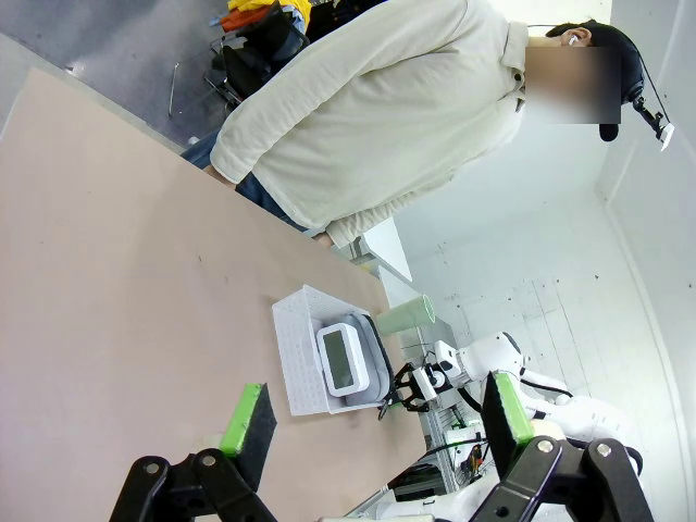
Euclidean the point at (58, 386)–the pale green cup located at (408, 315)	93.2 cm
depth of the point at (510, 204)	369.6 cm
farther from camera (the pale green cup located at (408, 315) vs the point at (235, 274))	the pale green cup located at (408, 315)
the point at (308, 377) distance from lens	59.8 cm
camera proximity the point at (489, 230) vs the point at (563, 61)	the point at (563, 61)
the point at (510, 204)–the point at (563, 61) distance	334.9 cm
